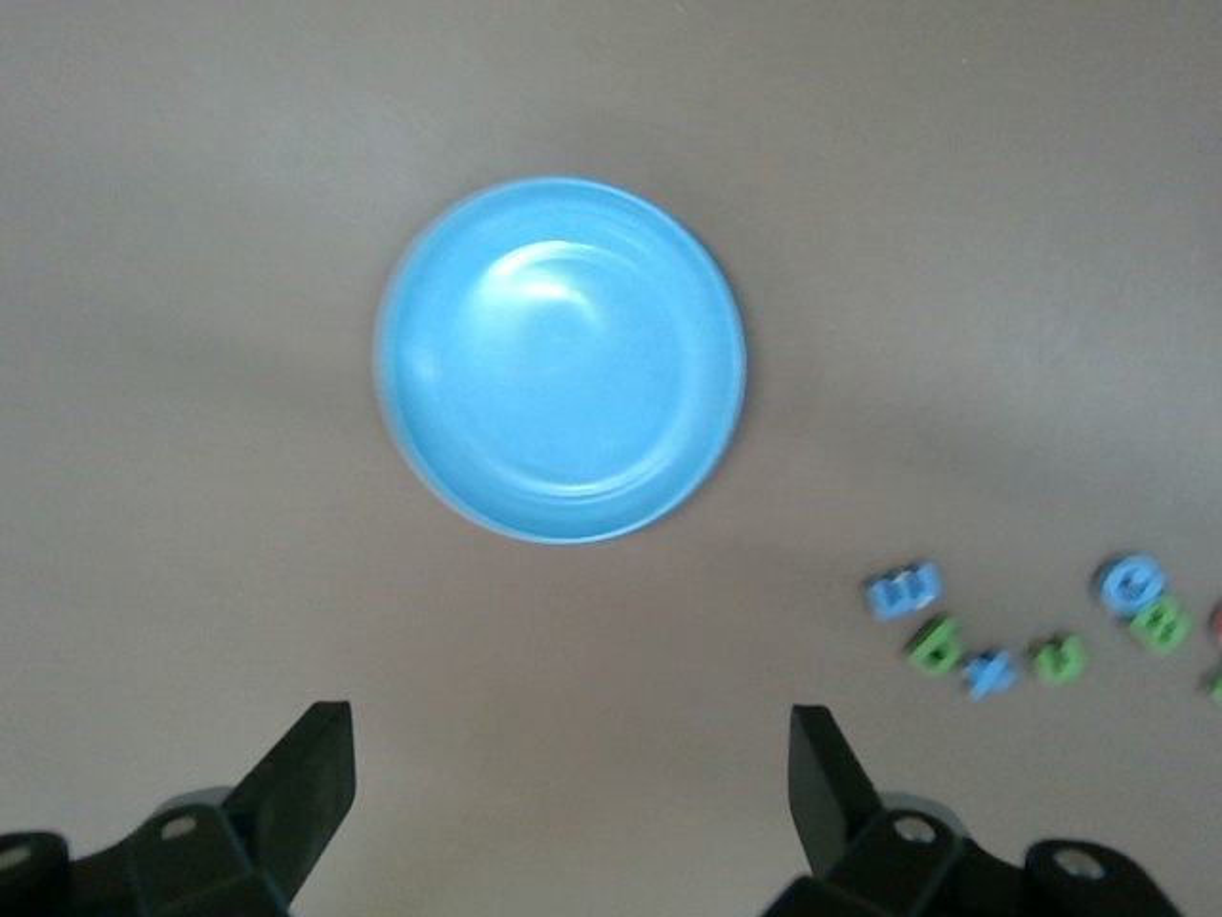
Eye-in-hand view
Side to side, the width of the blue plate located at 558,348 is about 20 cm.
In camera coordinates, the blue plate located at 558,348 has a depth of 42 cm.
